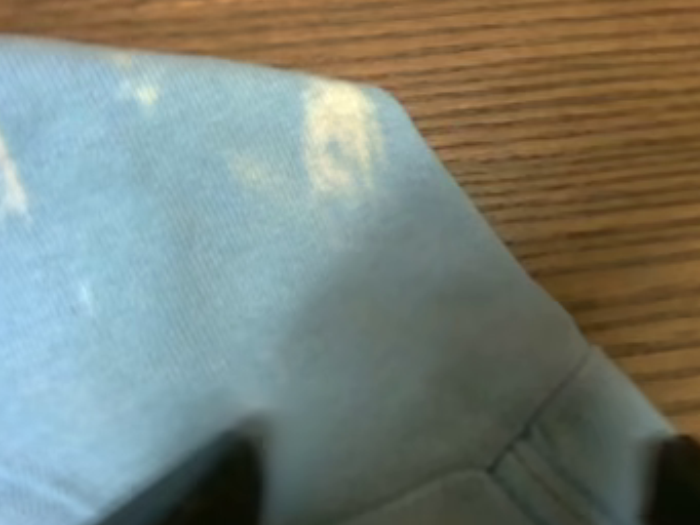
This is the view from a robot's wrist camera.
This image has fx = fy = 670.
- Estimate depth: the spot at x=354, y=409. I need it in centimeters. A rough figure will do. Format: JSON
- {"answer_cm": 10}
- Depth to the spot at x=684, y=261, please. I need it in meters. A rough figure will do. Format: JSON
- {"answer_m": 0.10}
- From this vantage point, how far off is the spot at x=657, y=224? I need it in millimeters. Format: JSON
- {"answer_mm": 104}
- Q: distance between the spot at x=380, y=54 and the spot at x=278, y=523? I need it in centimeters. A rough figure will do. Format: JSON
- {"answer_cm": 8}
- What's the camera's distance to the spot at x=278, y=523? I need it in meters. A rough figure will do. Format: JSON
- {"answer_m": 0.10}
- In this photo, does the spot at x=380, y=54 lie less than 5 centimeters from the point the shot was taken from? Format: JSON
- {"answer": false}
